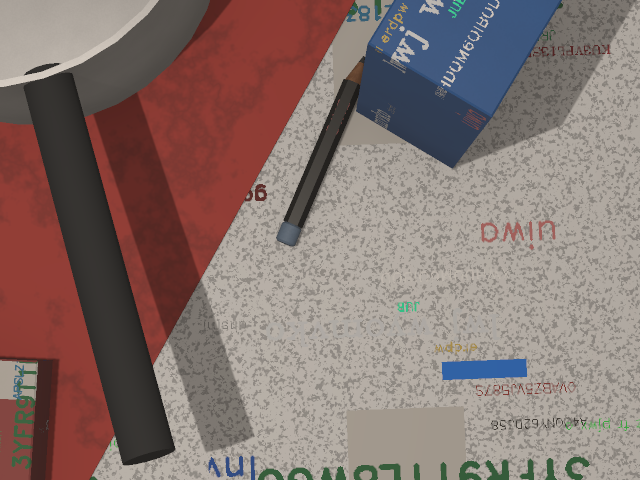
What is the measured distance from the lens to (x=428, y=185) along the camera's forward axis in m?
0.702

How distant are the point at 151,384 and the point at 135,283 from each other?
14.5 cm

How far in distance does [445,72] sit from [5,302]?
274mm

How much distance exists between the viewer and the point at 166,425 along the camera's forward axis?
55.5 cm

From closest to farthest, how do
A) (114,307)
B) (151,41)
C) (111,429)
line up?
(114,307) < (151,41) < (111,429)

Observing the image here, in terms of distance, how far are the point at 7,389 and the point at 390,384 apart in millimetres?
187

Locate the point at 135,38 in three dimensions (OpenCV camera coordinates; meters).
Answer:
(-0.081, -0.088, 0.607)

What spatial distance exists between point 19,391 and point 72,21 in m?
0.189

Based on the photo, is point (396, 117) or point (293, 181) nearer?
point (396, 117)

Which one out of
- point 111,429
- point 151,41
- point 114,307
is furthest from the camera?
point 111,429

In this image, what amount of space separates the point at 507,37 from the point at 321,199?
0.181 m

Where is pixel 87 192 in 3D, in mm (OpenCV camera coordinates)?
(-97, -20, 575)

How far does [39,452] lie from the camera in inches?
26.34

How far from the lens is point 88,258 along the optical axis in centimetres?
56.6

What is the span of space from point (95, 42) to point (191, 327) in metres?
0.152

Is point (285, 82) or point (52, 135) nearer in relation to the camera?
point (52, 135)

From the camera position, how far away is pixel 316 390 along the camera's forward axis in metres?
0.694

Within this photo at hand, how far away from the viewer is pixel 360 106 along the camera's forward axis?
68.3cm

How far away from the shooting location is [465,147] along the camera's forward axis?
2.069 feet

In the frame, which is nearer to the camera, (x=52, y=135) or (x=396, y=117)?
(x=52, y=135)

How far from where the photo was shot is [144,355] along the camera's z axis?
1.838 feet

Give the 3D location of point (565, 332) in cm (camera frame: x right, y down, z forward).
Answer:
(12.4, 4.7, 69.6)

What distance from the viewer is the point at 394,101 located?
624 millimetres
